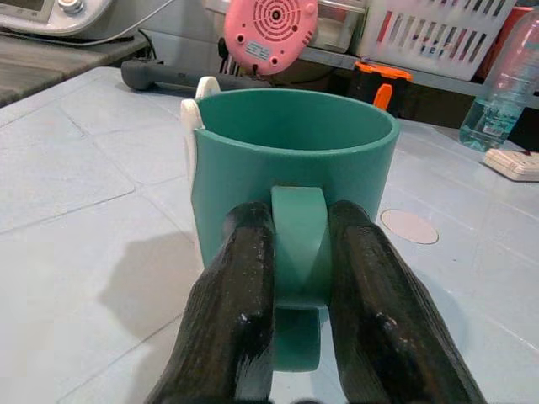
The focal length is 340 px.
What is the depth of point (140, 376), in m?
0.133
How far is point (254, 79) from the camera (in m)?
0.492
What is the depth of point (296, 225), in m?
0.084
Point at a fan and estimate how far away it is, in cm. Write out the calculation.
Location: (268, 33)
Endpoints: (225, 37), (311, 37)
Size in the image = 311 - 225 = 86 px
Actual size ~ 13.1 cm
Depth = focal length * actual size / size in the image = 340 * 13.1 / 86 = 51.8 cm
